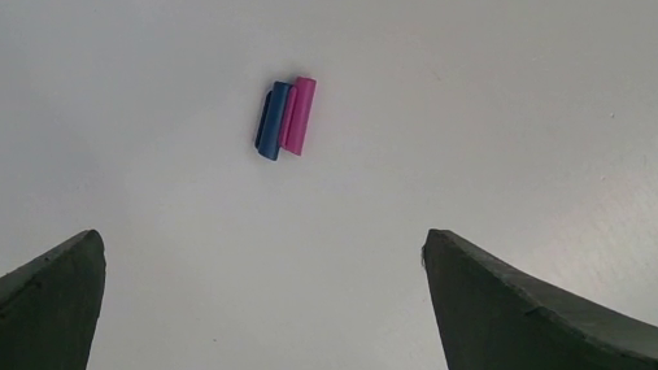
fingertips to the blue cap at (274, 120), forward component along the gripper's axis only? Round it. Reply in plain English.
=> In the pointing direction, the distance still to close between the jaws and the blue cap at (274, 120) is 0.13 metres.
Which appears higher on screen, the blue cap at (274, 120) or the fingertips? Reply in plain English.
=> The blue cap at (274, 120) is higher in the image.
